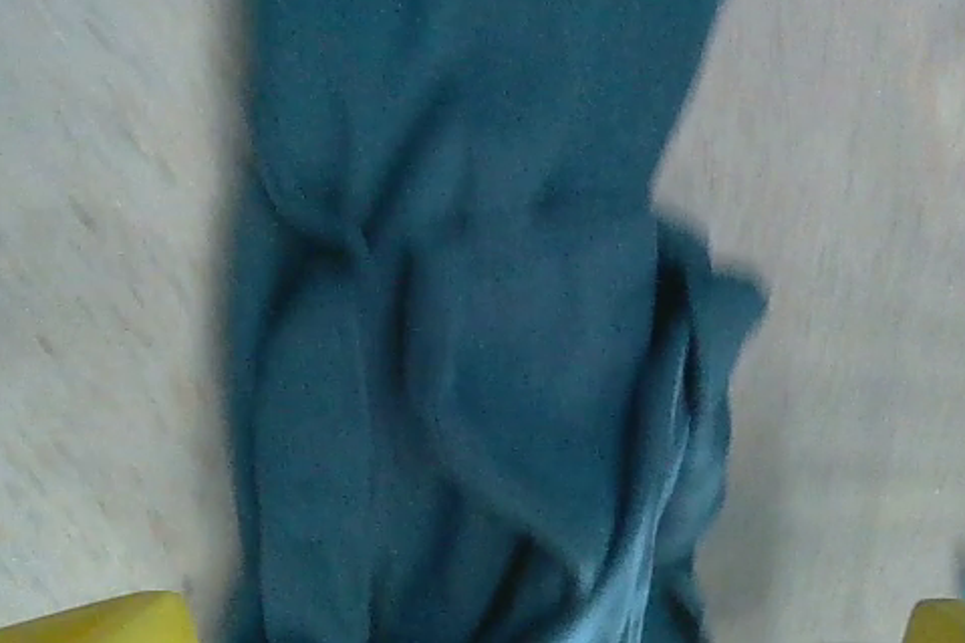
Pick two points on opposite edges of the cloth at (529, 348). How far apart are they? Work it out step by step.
Real span ≈ 15.0 cm
Edges: (228, 347), (738, 350)
Span in the image = √((738 - 228)² + (350 - 347)²) = 510 px
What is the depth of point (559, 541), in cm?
19.4
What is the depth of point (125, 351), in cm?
18.0
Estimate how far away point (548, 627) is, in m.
0.201
